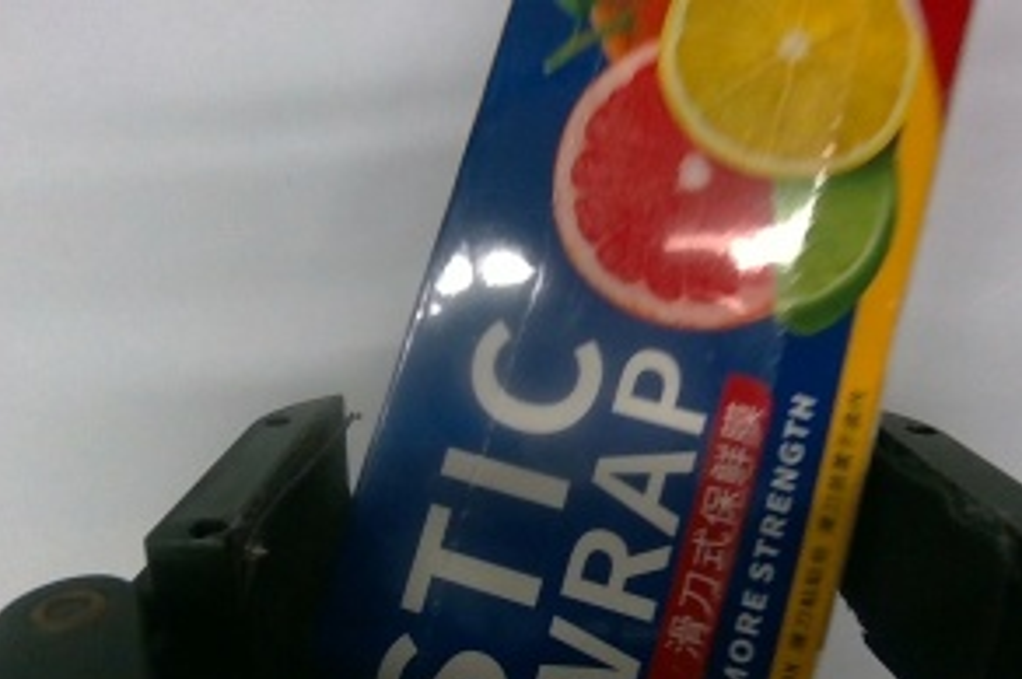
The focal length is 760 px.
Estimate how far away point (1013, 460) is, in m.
0.133
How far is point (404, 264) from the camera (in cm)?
14.2
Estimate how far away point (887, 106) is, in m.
0.074
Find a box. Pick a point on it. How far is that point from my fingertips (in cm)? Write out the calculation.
Where the fingertips would meet: at (569, 478), depth ≈ 11.2 cm
Box: at (610, 484), depth ≈ 7.1 cm
Forward = object depth − fingertip depth = 7.1 − 11.2 = -4.1 cm
Right of the fingertips ≈ 0.1 cm
Down from the fingertips ≈ -0.2 cm
Straight-line distance = √(forward² + right² + down²) = √((-4.1)² + 0.1² + (-0.2)²) = 4.1 cm
